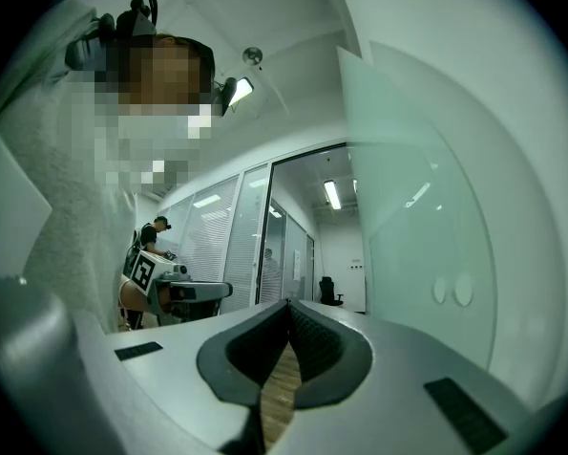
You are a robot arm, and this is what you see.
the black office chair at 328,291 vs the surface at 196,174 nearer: the surface at 196,174
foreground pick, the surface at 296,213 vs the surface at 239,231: the surface at 239,231
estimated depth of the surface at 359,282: 3.6 m
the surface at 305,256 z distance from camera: 3.6 m
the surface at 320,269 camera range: 4.2 m
